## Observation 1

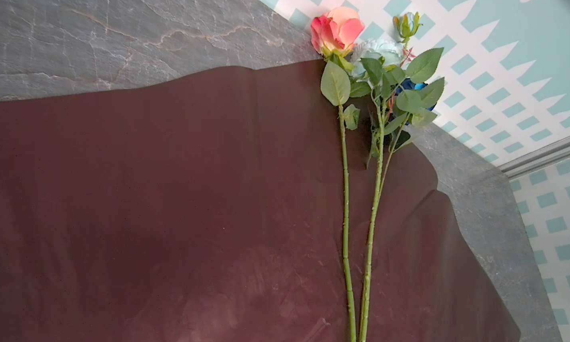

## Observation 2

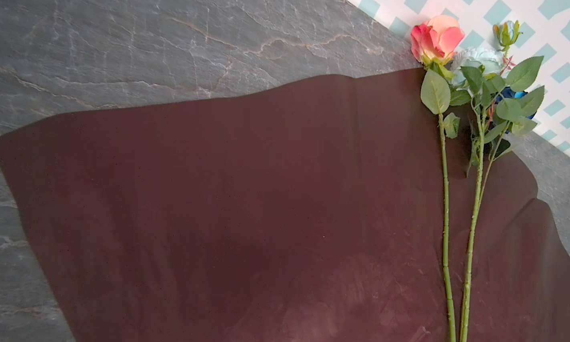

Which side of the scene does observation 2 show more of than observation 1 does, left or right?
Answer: left
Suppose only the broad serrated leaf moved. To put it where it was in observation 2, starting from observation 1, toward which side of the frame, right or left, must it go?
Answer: right
